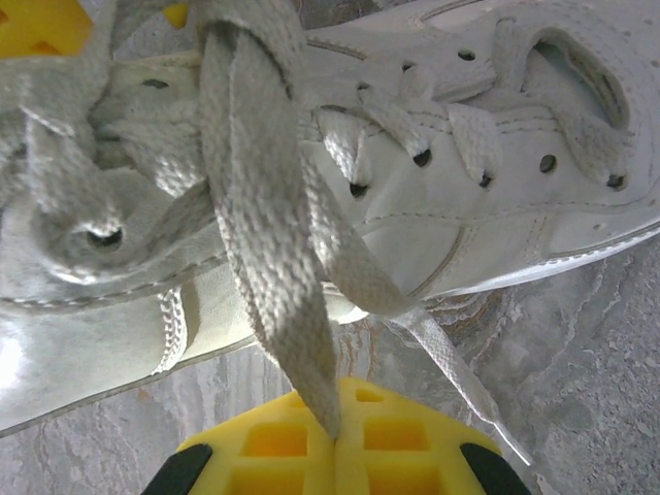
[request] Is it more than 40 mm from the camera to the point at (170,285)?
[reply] Yes
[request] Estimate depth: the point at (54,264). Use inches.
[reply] About 2.0 in
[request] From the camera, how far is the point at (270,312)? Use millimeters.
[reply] About 61 mm
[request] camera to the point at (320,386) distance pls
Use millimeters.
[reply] About 68 mm
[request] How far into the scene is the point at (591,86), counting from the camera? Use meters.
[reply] About 0.082 m
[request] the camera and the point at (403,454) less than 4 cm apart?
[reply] No
